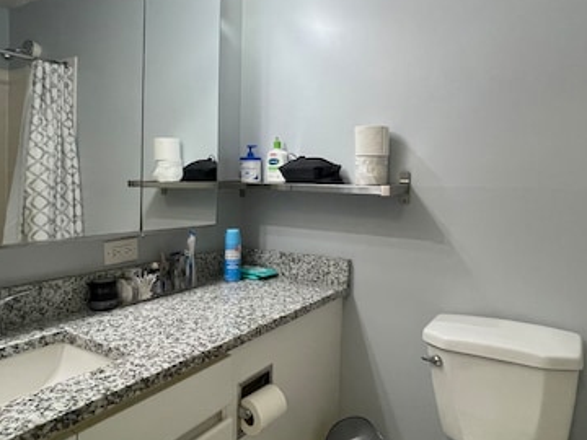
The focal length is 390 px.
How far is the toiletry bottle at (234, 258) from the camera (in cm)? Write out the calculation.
Opposite edges: (233, 227), (232, 282)
Actual size ≈ 22.6 cm
Apparent size = √((233 - 232)² + (282 - 227)²) = 55 px
Depth = focal length × actual size / apparent size = 390 × 22.6 / 55 = 160.3 cm
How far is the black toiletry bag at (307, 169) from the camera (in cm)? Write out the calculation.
Opposite edges: (279, 169), (341, 170)
Actual size ≈ 23.1 cm
Apparent size = √((341 - 279)² + (170 - 169)²) = 62 px
Depth = focal length × actual size / apparent size = 390 × 23.1 / 62 = 145.3 cm
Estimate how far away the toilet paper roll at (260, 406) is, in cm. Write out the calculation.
Opposite edges: (239, 425), (286, 397)
Actual size ≈ 15.3 cm
Apparent size = √((286 - 239)² + (425 - 397)²) = 55 px
Depth = focal length × actual size / apparent size = 390 × 15.3 / 55 = 108.5 cm
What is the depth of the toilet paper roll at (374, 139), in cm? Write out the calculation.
Opposite edges: (354, 140), (389, 140)
Actual size ≈ 12.4 cm
Apparent size = 389 - 354 = 35 px
Depth = focal length × actual size / apparent size = 390 × 12.4 / 35 = 138.2 cm
